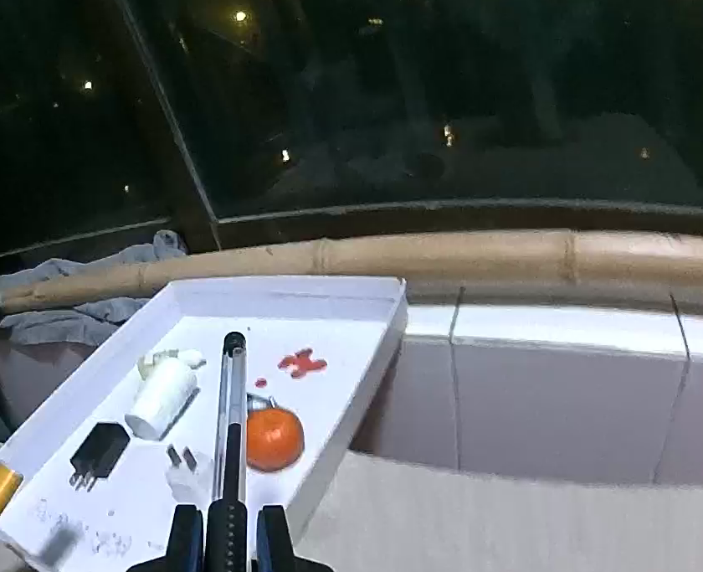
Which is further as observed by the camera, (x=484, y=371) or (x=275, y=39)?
(x=275, y=39)

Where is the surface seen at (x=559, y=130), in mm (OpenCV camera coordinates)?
(182, -136, 403)

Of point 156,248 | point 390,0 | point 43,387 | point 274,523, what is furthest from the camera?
point 43,387

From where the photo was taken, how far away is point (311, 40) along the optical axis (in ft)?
1.421

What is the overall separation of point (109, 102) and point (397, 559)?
585 millimetres

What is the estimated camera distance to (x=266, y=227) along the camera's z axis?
54.2cm

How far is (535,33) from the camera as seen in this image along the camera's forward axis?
37.1cm

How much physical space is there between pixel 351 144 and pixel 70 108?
15.26 inches

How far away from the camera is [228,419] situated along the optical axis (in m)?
0.152

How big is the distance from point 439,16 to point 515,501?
0.364 m

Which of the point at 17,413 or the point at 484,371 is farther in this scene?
the point at 17,413

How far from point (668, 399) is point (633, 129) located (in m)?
0.215

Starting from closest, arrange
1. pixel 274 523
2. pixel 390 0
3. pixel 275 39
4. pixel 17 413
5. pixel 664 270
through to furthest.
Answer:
pixel 274 523, pixel 664 270, pixel 390 0, pixel 275 39, pixel 17 413

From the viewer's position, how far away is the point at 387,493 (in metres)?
0.277

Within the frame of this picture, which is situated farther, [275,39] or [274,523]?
[275,39]

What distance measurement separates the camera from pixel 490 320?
40.6cm

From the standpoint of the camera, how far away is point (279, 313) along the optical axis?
0.467m

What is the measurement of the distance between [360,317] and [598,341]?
199 mm

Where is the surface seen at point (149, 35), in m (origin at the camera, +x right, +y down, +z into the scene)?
(-0.189, -0.270, 0.463)

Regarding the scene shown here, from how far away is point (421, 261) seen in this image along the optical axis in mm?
415

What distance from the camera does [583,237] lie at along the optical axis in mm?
374

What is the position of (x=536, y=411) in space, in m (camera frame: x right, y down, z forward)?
(0.157, 0.095, 0.399)

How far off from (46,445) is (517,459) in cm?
40.9
